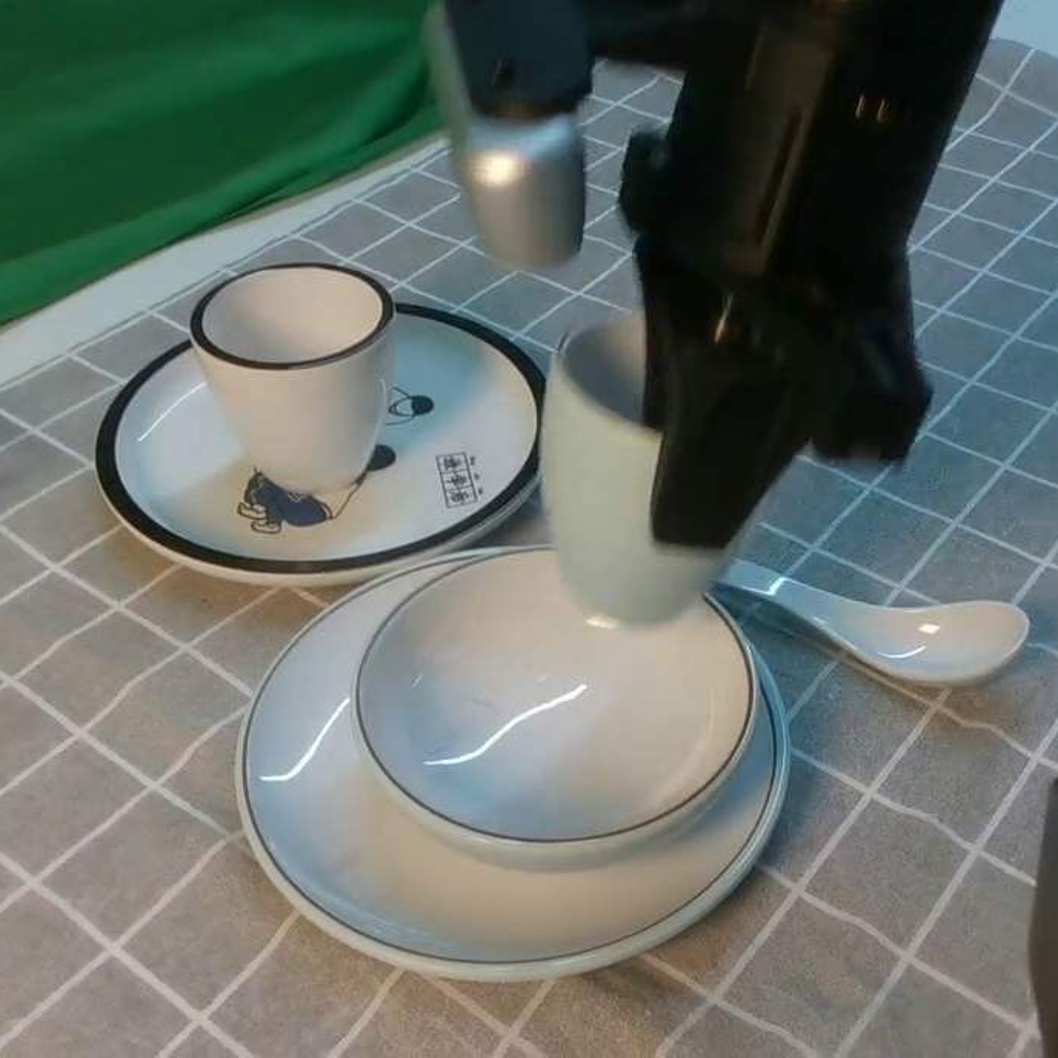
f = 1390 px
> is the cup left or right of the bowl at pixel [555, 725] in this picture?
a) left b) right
a
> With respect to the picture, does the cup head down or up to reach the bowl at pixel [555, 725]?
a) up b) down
b
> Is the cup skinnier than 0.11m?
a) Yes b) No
a
